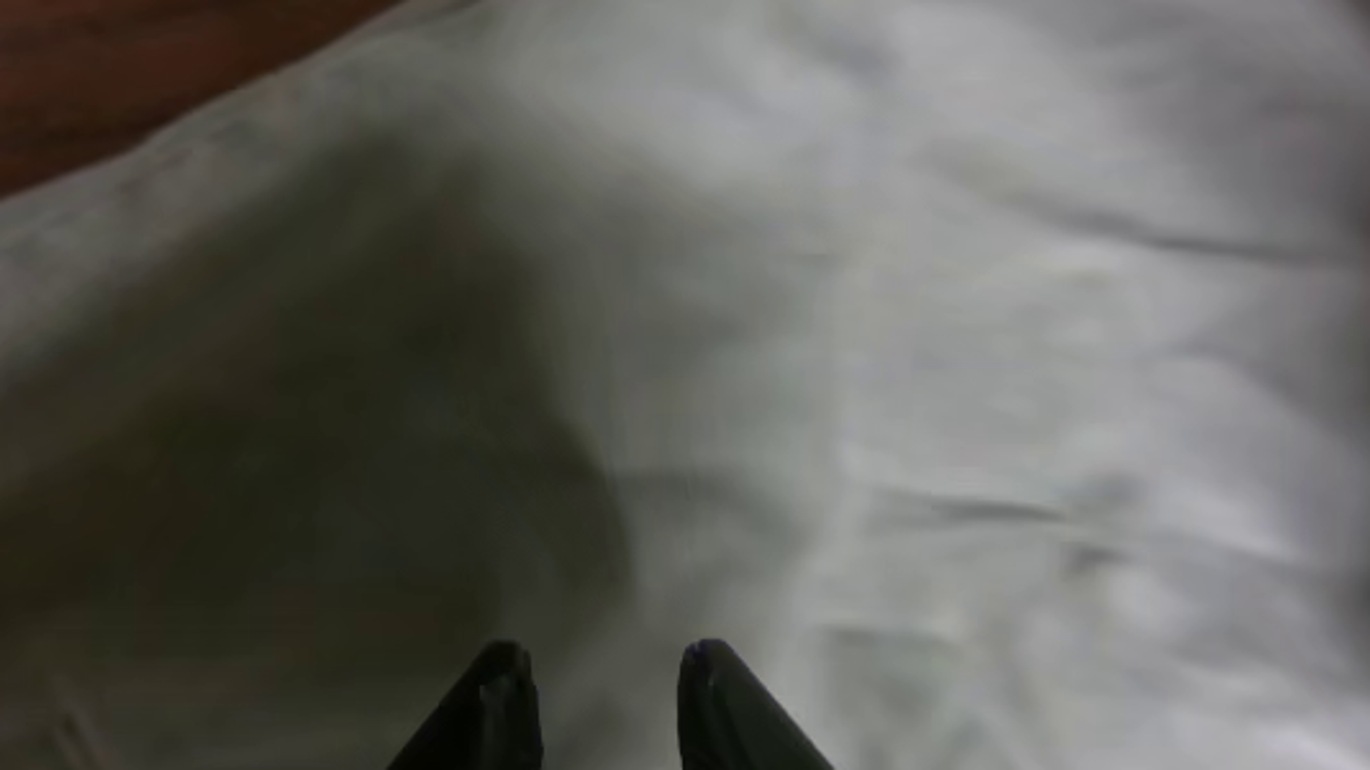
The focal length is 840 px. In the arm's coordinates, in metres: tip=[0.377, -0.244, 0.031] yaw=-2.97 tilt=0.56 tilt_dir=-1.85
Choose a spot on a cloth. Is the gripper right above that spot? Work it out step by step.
Cloth: at (783, 288)
Spot straight below the gripper: (541, 612)
Offset right in the image ≈ 0.041 m
Offset up in the image ≈ 0.053 m
Image right, in the arm's axes = (cos(yaw), sin(yaw)) = (cos(-2.97), sin(-2.97)) = (-0.985, -0.171)
Image up, in the arm's axes = (-sin(yaw), cos(yaw)) = (0.171, -0.985)
Move = offset right × image right + offset up × image up = 0.041 × (-0.985, -0.171) + 0.053 × (0.171, -0.985) = (-0.031, -0.059) m
Goal = tip + move = (0.377, -0.244) + (-0.031, -0.059) = (0.346, -0.303) m
Length of the move = √((-0.031)² + (-0.059)²) = 0.067 m
Lined up (within 0.02 m)? 0.067 ≥ 0.02, so no
